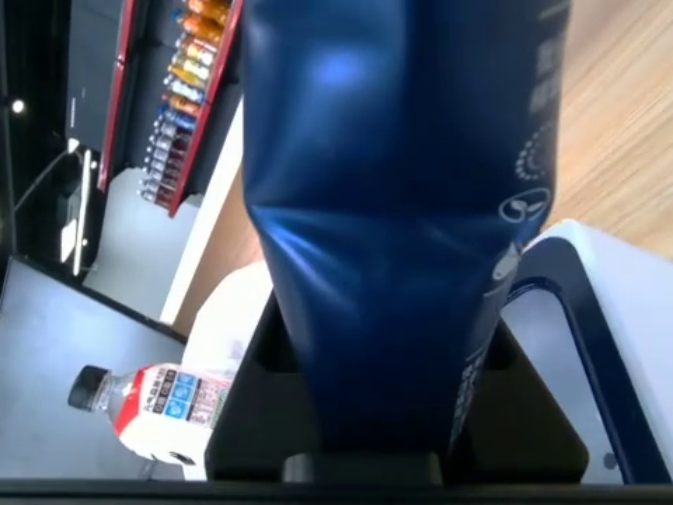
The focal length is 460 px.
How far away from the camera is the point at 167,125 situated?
2.19 m

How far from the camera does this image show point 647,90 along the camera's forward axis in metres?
0.23

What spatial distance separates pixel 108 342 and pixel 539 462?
2.159 ft

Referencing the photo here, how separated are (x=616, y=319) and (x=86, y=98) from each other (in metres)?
2.62

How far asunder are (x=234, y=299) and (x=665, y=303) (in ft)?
1.04

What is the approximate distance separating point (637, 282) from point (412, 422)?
10.9 cm

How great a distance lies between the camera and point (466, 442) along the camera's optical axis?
0.07 metres

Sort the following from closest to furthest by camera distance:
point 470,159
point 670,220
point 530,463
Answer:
point 470,159 → point 530,463 → point 670,220

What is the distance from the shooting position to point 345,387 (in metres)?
0.06

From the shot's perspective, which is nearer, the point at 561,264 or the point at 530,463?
the point at 530,463

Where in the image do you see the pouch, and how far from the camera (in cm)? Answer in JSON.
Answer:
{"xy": [394, 209], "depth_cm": 4.9}

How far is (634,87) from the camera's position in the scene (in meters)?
0.24

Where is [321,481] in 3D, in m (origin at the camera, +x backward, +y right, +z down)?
(-0.062, -0.002, 0.031)

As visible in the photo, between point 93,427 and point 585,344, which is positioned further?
point 93,427

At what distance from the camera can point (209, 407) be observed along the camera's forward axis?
34.5 centimetres

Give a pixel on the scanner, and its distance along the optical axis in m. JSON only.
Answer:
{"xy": [647, 351], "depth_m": 0.120}

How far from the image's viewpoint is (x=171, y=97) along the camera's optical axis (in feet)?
6.92

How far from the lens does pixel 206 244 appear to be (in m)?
0.50

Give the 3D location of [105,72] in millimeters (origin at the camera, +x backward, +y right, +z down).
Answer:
(-2152, -1077, -843)
